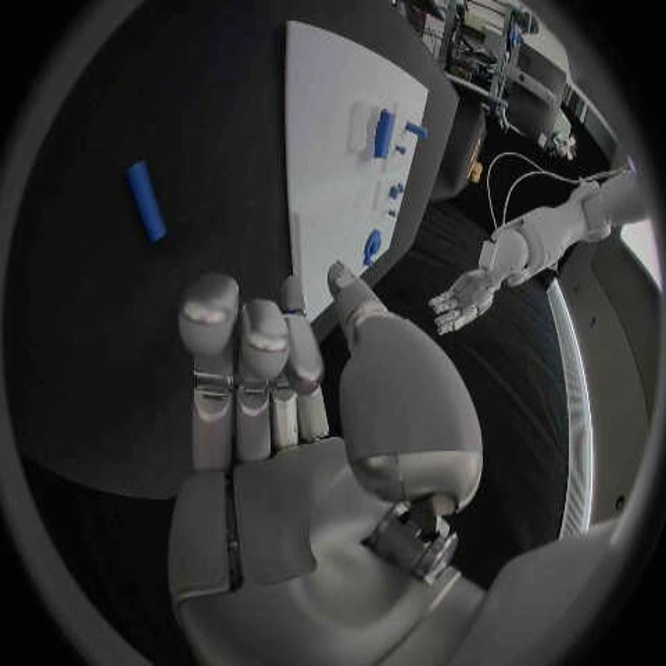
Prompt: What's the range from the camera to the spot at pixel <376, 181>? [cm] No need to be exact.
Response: ~29cm

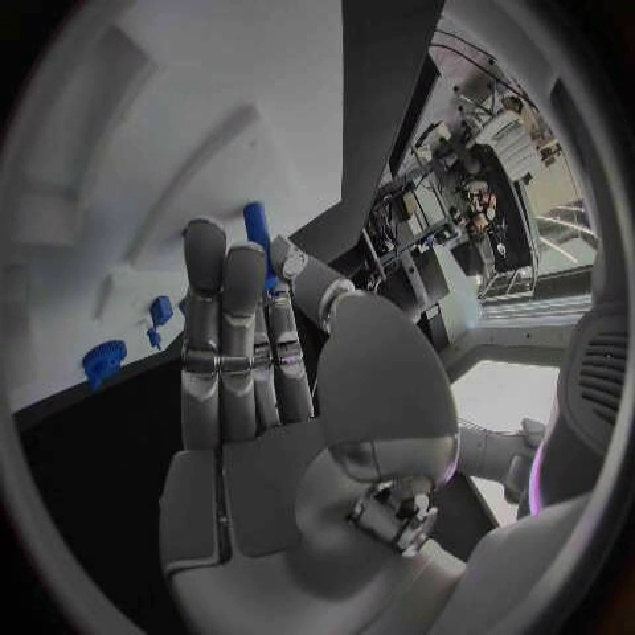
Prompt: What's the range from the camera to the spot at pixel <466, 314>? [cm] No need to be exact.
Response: ~282cm

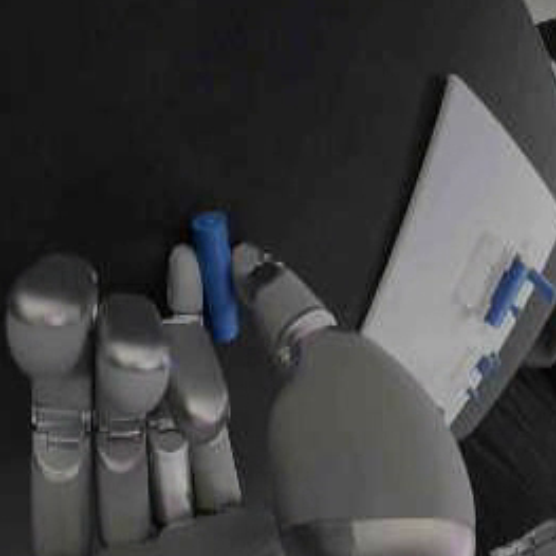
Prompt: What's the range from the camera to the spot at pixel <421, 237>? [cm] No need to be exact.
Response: ~18cm

